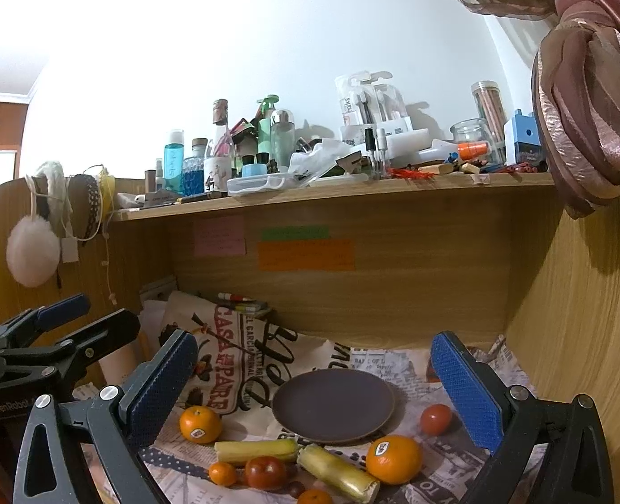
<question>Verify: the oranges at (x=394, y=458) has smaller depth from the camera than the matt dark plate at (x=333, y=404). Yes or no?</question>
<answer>yes</answer>
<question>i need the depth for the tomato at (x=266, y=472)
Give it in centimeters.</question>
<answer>The tomato at (x=266, y=472) sits about 22.8 centimeters away.</answer>
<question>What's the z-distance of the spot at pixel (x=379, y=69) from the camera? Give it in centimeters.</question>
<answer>47.1 centimeters.</answer>
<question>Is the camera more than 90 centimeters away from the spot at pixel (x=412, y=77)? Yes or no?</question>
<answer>no</answer>
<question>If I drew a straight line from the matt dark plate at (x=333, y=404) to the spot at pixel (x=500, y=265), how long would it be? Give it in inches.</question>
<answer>Just about 15.7 inches.</answer>
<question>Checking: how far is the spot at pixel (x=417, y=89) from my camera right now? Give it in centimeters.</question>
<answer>About 45.6 centimeters.</answer>
